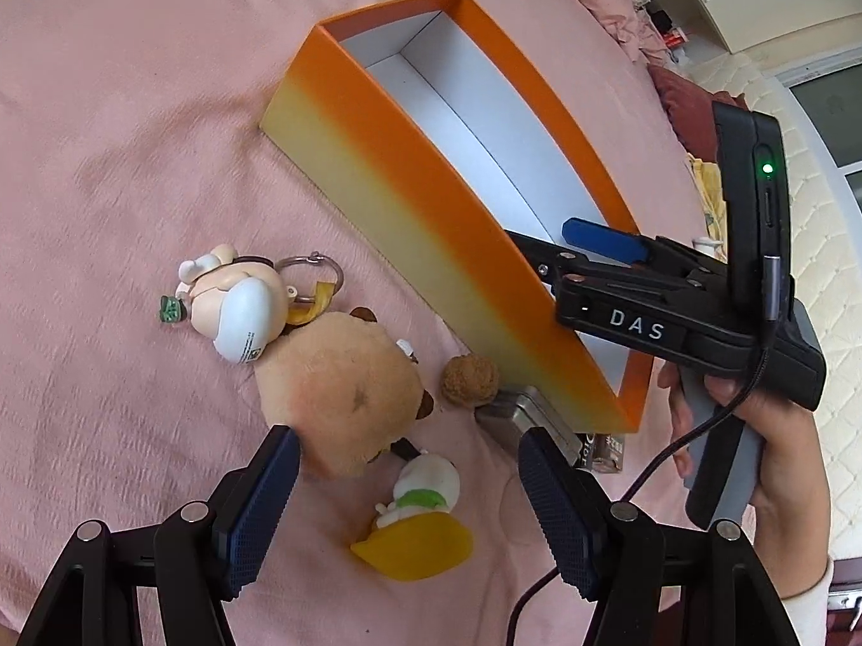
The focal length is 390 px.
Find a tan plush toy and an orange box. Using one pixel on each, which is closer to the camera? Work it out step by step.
Tan plush toy: pixel (336, 378), depth ≈ 11.4 cm
Orange box: pixel (441, 89), depth ≈ 21.5 cm
Comparison: 11.4 < 21.5
Closer to the camera: tan plush toy
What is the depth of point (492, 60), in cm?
19.0
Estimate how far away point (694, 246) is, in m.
0.561
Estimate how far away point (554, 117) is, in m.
0.206
